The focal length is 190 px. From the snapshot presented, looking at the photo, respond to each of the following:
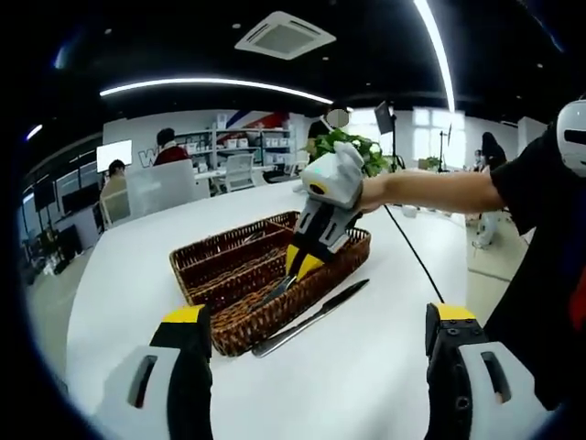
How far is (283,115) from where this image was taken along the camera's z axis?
16.708 ft

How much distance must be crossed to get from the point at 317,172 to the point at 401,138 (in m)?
5.186

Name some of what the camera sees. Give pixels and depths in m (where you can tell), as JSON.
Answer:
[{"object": "black cable", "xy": [416, 255]}, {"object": "metal utensil", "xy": [275, 292]}, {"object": "potted plant", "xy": [352, 145]}, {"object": "table knife", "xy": [312, 318], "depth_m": 0.249}, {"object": "brown wicker basket", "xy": [195, 258]}, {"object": "white table", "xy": [129, 276]}]

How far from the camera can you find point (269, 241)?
404mm

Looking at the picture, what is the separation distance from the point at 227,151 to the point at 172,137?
9.320ft

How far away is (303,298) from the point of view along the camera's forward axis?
10.03 inches

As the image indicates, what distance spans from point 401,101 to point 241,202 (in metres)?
5.038

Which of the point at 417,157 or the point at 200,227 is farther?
the point at 417,157

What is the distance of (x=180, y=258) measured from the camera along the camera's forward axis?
32.9 cm

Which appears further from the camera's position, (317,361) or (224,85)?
(224,85)

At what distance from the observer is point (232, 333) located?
0.567 feet

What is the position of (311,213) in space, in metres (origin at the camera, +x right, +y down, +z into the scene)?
(0.002, -0.020, 0.299)

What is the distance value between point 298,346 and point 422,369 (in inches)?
6.13

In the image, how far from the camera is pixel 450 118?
10.583ft

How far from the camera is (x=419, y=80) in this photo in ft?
8.512

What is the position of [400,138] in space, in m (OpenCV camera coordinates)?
(2.350, -2.272, 4.316)

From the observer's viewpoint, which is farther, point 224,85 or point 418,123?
point 418,123

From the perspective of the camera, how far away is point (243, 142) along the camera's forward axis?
4.347 m
